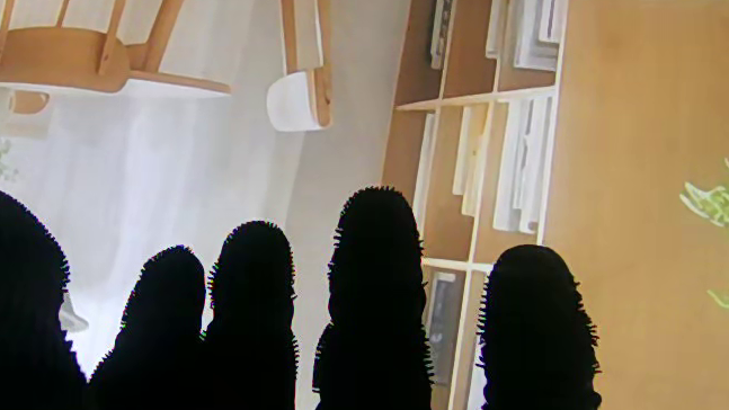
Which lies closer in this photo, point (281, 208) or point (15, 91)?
point (281, 208)

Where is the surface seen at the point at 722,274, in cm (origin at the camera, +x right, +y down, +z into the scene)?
(22.1, 4.4, 44.5)

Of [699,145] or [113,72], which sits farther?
[113,72]

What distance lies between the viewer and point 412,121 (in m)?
0.473

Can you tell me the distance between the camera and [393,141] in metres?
0.471

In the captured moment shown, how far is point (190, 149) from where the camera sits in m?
0.480

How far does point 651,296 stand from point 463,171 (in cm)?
14.1

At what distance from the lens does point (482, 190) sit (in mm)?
460

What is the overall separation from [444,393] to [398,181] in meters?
0.150

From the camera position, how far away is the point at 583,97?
47.2 centimetres

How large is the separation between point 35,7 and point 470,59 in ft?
1.272

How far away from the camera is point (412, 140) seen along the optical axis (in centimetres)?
47.0

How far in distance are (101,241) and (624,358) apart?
0.382 m

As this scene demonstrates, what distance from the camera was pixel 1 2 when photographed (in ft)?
1.738

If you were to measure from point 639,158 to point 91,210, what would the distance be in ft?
1.329

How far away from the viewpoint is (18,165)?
0.489 meters

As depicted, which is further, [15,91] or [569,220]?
[15,91]

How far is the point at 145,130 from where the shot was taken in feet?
1.593

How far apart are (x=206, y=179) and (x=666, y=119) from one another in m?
0.325

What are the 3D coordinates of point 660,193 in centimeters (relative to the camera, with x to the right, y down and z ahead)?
(19.0, -0.8, 45.6)

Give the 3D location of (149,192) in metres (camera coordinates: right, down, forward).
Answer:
(-0.174, -0.011, 0.475)
